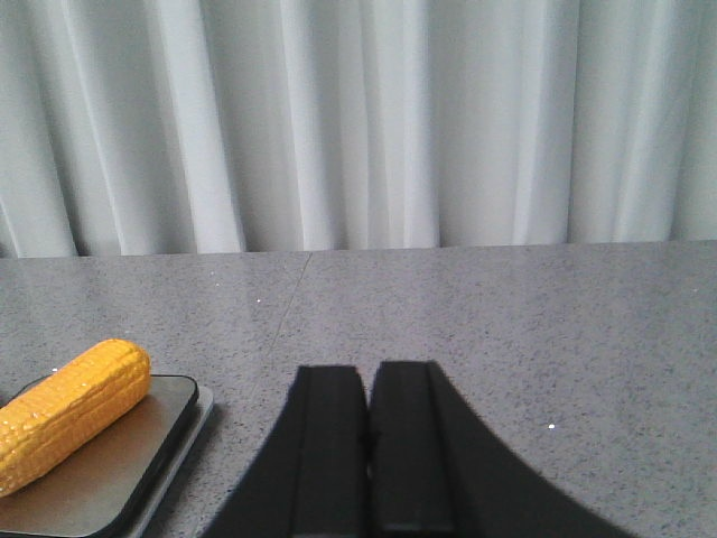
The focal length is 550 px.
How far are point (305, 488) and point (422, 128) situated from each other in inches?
24.59

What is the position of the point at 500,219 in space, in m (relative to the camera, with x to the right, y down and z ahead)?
(0.184, -0.047, 0.702)

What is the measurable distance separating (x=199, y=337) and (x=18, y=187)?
1.219 feet

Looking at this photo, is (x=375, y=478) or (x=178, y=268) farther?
(x=178, y=268)

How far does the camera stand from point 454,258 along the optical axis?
26.72 inches

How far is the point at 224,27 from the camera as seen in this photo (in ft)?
2.177

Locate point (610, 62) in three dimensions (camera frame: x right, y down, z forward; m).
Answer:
(0.284, -0.216, 0.620)

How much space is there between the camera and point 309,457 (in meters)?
0.077

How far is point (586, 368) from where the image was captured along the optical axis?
459 mm

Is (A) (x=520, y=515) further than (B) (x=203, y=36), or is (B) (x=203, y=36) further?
(B) (x=203, y=36)

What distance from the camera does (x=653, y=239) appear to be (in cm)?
68.9

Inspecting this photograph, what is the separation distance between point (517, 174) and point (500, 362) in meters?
0.286

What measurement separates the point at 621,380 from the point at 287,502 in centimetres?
43.8

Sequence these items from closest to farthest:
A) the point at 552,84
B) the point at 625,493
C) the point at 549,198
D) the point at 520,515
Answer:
the point at 520,515 < the point at 625,493 < the point at 552,84 < the point at 549,198

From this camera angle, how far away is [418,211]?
70.4cm

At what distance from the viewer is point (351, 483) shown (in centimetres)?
7.1

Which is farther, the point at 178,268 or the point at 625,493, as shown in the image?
the point at 178,268

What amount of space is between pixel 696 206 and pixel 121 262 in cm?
72.4

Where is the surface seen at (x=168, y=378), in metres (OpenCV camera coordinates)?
(-0.141, 0.092, 0.419)

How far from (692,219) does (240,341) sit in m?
0.563

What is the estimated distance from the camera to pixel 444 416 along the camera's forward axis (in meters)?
0.084

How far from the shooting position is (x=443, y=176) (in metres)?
0.701

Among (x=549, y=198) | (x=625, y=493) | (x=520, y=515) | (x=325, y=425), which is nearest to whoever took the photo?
(x=520, y=515)
